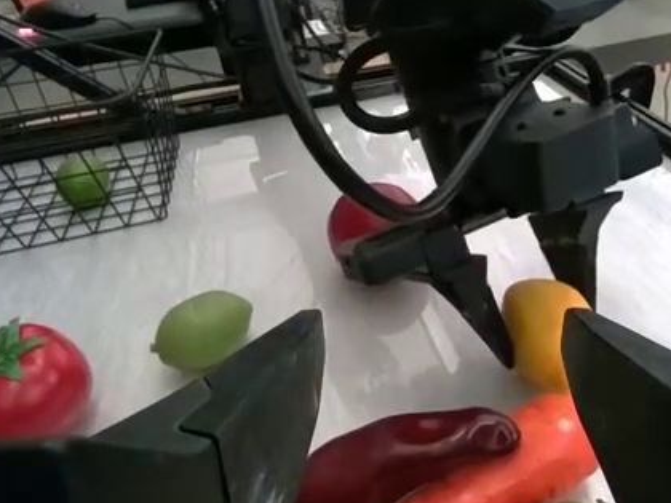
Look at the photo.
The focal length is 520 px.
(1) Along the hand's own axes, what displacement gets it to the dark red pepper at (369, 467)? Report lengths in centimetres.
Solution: left: 2.2 centimetres, down: 10.3 centimetres, forward: 7.2 centimetres
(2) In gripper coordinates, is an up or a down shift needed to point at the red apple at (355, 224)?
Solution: down
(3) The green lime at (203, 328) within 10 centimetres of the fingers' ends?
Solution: no
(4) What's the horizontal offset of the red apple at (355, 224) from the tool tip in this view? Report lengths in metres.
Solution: left: 0.039 metres
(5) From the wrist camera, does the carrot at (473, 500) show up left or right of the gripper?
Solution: right
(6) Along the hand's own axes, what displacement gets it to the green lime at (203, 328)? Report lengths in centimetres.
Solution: left: 12.4 centimetres, down: 9.4 centimetres, forward: 17.1 centimetres
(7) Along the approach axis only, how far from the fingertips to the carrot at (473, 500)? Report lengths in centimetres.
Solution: approximately 7.1 centimetres
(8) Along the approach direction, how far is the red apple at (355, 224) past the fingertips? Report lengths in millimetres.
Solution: approximately 239 millimetres
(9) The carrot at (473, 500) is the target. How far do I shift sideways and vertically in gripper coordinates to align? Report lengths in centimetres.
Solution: right: 2.2 centimetres, down: 12.0 centimetres
